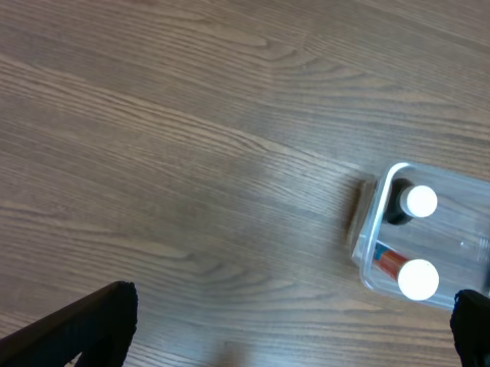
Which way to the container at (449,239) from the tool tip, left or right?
Right.
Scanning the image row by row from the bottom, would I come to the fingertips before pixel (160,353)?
No.
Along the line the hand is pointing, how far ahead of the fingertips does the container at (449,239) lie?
28.4 centimeters.
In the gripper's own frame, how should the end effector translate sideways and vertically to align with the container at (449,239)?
20.1 centimeters to the right, 18.0 centimeters down.
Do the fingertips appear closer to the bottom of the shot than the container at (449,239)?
Yes.
